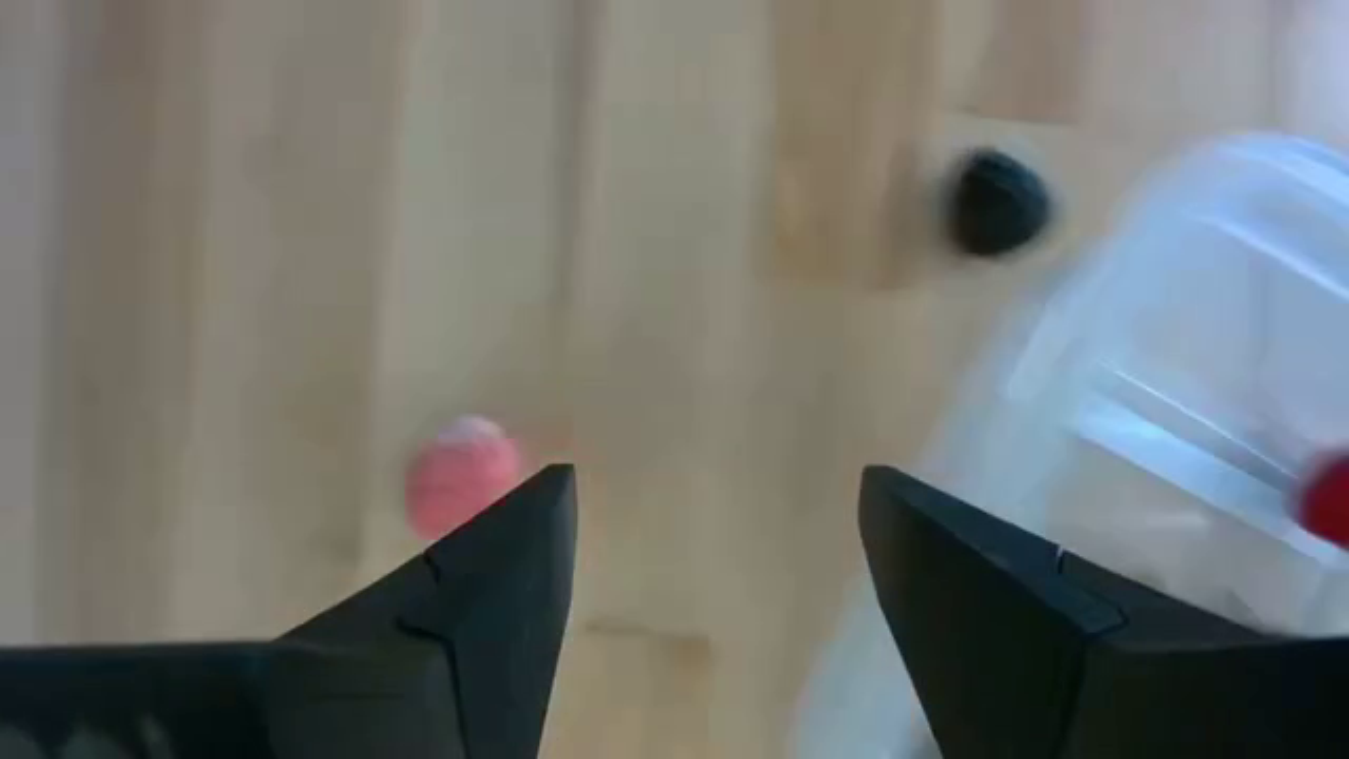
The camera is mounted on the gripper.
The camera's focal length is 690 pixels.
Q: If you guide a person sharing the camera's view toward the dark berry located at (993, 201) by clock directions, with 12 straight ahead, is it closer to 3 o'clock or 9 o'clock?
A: 3 o'clock
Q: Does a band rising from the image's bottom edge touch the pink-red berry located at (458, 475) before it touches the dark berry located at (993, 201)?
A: yes
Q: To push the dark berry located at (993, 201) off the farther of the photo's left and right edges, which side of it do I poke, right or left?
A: right
